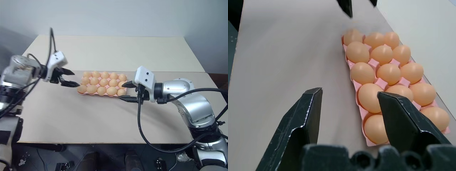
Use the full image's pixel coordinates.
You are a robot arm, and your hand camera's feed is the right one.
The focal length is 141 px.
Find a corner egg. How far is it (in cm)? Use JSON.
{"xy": [372, 97], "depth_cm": 20.1}
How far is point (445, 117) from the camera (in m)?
0.204
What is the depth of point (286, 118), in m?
0.064
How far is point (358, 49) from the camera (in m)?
0.258
